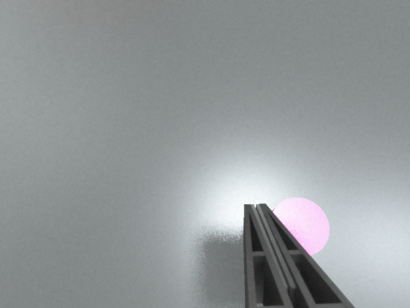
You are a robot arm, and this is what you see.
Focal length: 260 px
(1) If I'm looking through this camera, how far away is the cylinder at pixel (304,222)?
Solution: About 15.6 cm.
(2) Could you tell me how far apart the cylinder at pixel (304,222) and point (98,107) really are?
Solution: About 20.7 cm.
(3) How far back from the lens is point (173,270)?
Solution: About 19.2 cm.
